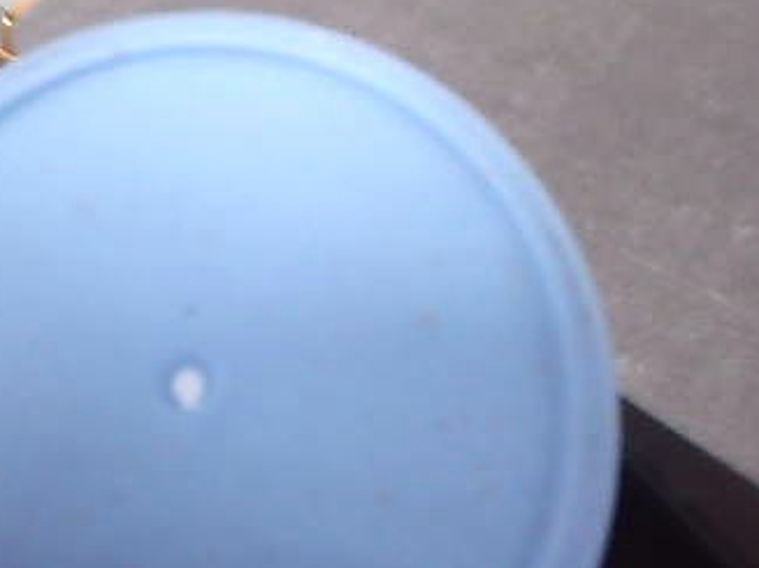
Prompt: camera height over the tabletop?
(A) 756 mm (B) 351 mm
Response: B

